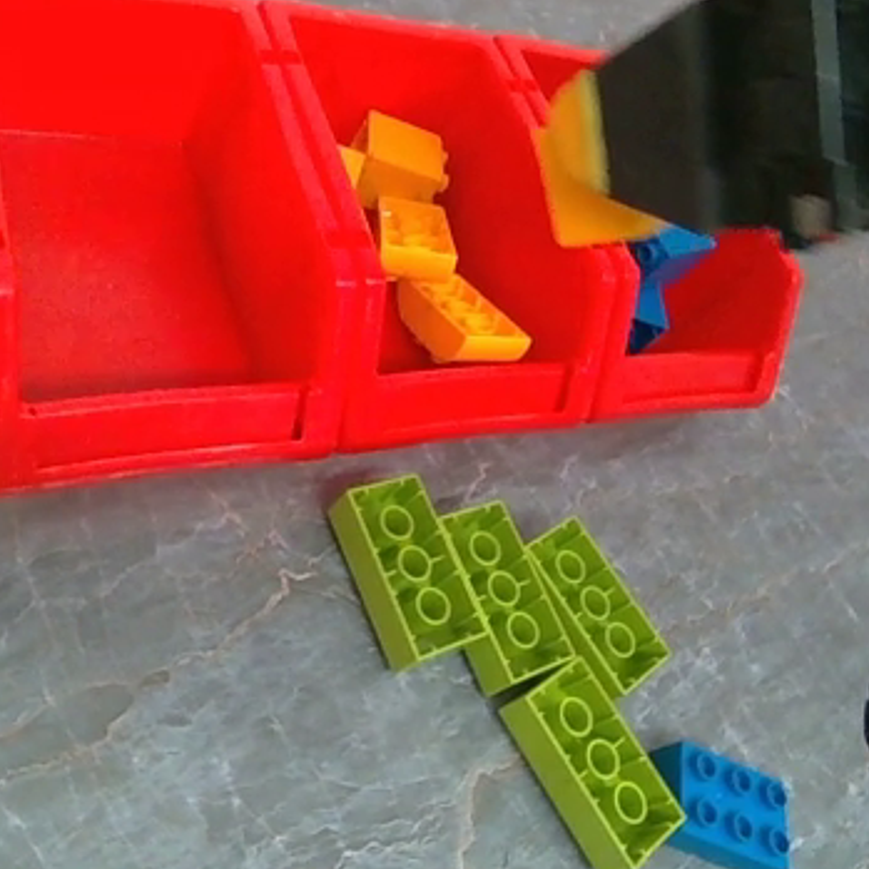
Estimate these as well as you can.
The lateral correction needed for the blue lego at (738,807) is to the right.
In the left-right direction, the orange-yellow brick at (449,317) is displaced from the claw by 3 centimetres right.
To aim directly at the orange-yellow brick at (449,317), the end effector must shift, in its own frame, down.
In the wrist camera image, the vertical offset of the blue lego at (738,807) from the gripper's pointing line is 24 centimetres down.
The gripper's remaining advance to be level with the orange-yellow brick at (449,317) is 30 centimetres.
